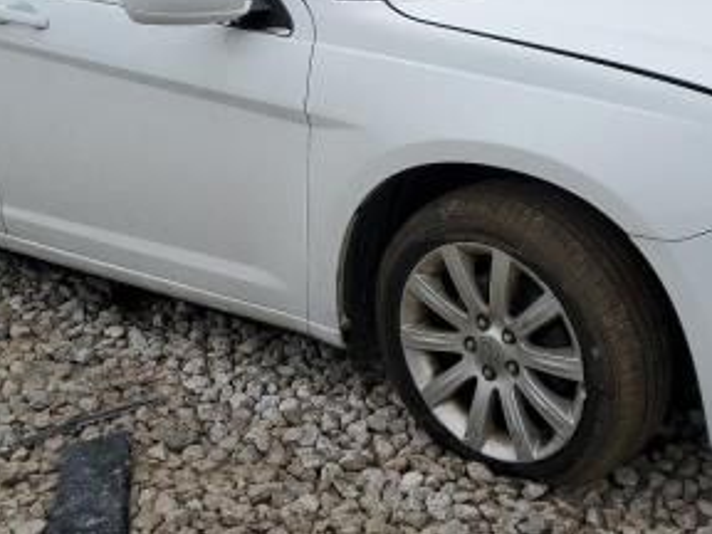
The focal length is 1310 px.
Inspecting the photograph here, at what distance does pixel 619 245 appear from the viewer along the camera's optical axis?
8.89 feet

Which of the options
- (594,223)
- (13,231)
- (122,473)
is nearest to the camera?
(594,223)

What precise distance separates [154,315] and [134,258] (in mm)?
516

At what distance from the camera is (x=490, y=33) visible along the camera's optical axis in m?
2.86

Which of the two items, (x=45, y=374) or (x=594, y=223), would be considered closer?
(x=594, y=223)

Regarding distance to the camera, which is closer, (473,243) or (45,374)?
(473,243)

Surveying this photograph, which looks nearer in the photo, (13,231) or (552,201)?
(552,201)

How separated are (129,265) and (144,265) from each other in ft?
0.21

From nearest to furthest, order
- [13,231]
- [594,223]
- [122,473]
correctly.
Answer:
[594,223], [122,473], [13,231]

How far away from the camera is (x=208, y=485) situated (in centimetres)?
319

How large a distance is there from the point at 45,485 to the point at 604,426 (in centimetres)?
135

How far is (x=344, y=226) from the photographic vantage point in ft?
10.2

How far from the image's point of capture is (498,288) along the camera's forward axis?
9.50 ft

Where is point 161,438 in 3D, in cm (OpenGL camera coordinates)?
(-49, -43, -341)

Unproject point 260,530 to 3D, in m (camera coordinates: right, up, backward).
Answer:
(-0.21, -0.58, -3.00)

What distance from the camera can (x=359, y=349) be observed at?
3.35 m

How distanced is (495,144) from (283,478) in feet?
3.28

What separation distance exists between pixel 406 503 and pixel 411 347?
0.36 m

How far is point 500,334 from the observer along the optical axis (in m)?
2.95

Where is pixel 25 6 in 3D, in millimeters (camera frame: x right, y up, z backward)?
(-915, 723, -3616)

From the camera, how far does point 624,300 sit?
2701 millimetres

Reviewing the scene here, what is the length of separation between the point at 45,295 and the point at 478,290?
6.07 feet

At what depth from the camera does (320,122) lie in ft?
10.0
